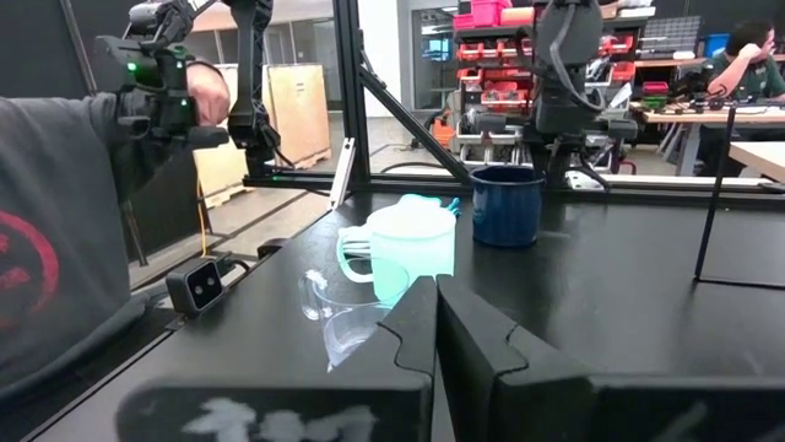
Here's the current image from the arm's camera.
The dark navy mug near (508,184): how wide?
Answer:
8.7cm.
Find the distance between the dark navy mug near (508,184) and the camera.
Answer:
49.6cm.
